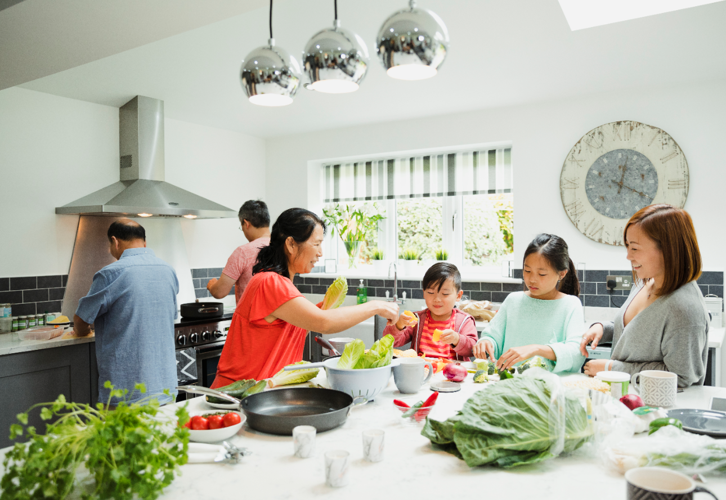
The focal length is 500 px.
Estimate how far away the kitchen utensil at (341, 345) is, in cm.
180.9
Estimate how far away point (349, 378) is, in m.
1.480
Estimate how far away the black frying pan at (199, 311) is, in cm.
390.2
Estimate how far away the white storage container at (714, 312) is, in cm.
334.0
